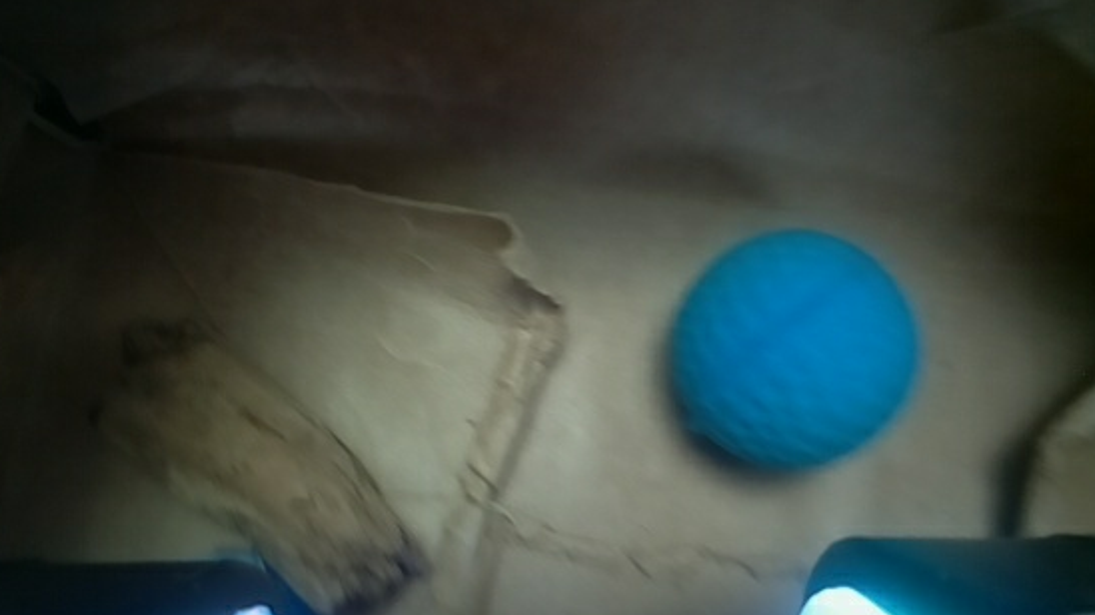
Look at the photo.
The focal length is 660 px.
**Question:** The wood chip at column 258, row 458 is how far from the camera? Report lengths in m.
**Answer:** 0.099 m

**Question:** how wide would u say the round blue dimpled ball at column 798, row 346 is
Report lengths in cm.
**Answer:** 4.0 cm

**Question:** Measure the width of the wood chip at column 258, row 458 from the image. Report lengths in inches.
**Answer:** 0.9 in

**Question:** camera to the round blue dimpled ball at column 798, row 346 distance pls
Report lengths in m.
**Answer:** 0.099 m

